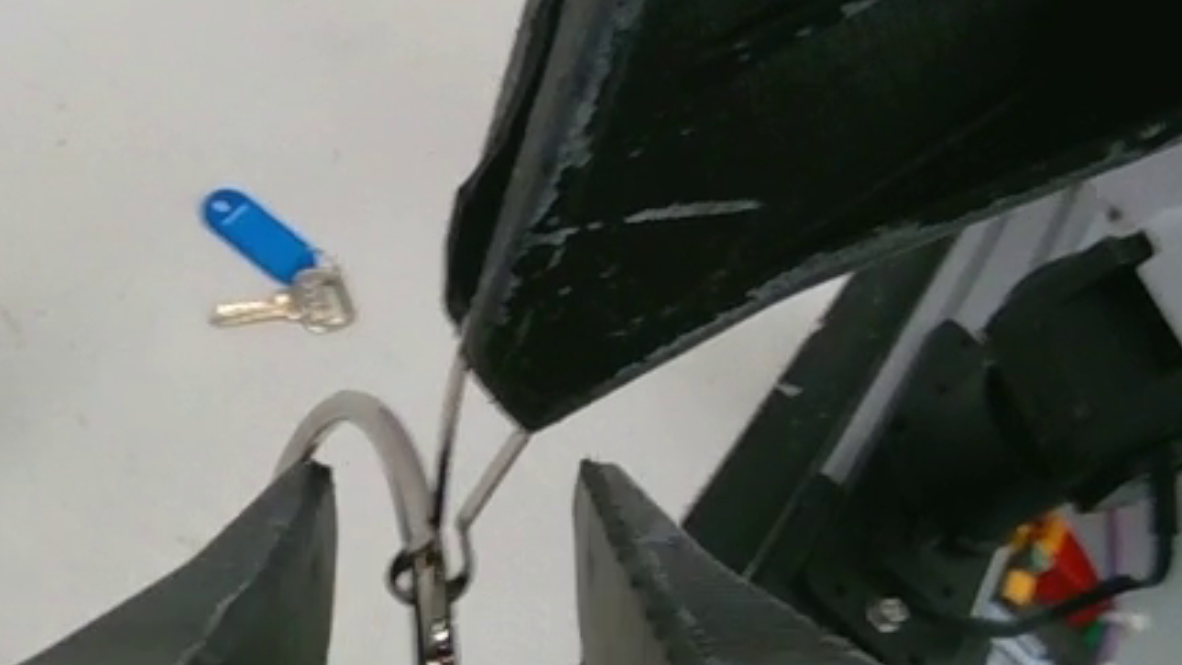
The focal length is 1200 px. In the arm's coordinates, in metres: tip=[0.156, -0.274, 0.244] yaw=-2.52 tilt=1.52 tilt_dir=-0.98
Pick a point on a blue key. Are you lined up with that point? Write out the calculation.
Blue key: pixel (254, 240)
Going straight down, the gripper lands at: (461, 489)
Offset right in the image ≈ 0.005 m (measured in the arm's xy plane; from this camera angle, the point appears left of the landing spot)
Offset up in the image ≈ 0.215 m
Image right, in the arm's axes = (cos(yaw), sin(yaw)) = (cos(-2.52), sin(-2.52)) = (-0.813, -0.582)
Image up, in the arm's axes = (-sin(yaw), cos(yaw)) = (0.582, -0.813)
Move = offset right × image right + offset up × image up = 0.005 × (-0.813, -0.582) + 0.215 × (0.582, -0.813) = (0.121, -0.178) m
Target = tip + move = (0.156, -0.274) + (0.121, -0.178) = (0.277, -0.452) m
Length of the move = √(0.121² + (-0.178)²) = 0.215 m
Lined up (within 0.02 m)? 0.215 ≥ 0.02, so no
